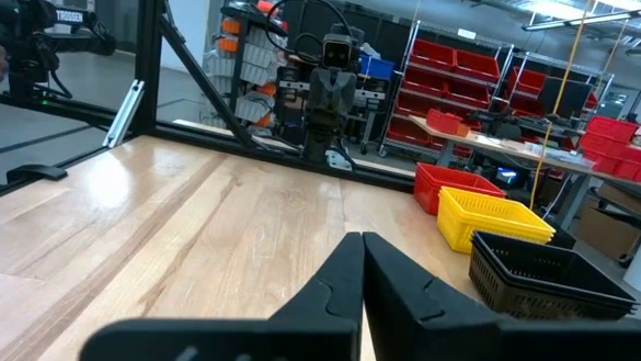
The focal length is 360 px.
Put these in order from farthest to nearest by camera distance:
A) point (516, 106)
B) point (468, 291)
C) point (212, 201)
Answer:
point (516, 106)
point (212, 201)
point (468, 291)

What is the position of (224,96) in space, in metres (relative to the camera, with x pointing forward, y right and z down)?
(2.843, -0.768, -0.672)

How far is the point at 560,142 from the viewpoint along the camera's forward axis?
358.5cm

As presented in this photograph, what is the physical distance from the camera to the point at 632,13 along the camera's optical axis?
3.891 metres

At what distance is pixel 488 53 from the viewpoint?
443.0cm

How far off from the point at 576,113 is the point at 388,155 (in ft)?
6.899

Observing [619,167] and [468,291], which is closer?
[468,291]

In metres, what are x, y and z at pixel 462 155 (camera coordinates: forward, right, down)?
(3.605, 1.461, -0.257)

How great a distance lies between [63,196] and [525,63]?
16.434ft

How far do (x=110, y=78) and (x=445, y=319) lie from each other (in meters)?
4.349

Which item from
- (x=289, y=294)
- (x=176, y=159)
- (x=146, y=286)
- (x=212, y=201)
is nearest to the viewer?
(x=146, y=286)

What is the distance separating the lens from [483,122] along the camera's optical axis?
3.209m

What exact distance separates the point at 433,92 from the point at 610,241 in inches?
89.12

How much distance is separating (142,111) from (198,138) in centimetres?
11.8

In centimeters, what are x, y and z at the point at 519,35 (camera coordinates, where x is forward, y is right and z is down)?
(454.5, 259.3, -188.0)

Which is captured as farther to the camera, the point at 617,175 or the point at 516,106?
the point at 516,106

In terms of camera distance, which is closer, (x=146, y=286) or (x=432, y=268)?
(x=146, y=286)

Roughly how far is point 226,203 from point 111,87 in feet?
12.418

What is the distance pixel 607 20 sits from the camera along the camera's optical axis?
419.1 cm

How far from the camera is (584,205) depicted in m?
3.310

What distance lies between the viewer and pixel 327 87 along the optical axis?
0.525 metres

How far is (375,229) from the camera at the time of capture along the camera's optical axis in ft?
1.809

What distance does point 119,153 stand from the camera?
0.608 metres
